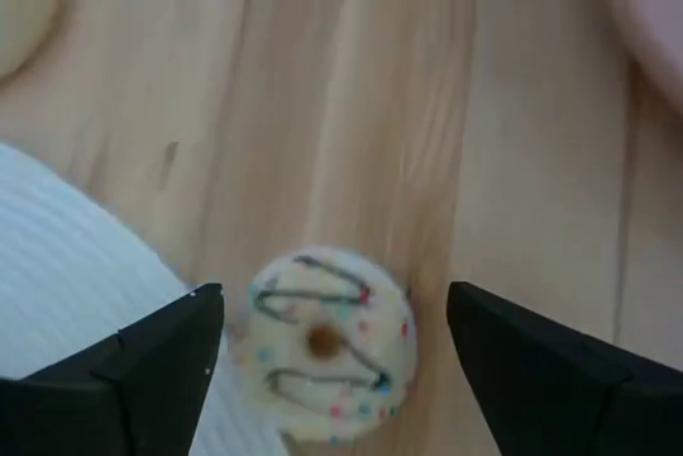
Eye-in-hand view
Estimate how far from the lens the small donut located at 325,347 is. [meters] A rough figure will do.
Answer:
0.10 metres
